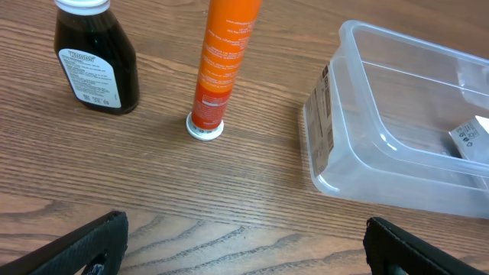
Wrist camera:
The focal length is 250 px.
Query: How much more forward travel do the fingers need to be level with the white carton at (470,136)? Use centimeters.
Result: 18.8 cm
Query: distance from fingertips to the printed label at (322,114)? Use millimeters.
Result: 147 mm
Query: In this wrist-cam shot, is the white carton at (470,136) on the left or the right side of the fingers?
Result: right
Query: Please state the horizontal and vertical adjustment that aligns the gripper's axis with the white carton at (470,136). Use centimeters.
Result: 26.3 cm to the right, 5.2 cm down
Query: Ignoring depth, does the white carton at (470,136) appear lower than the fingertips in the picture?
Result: no
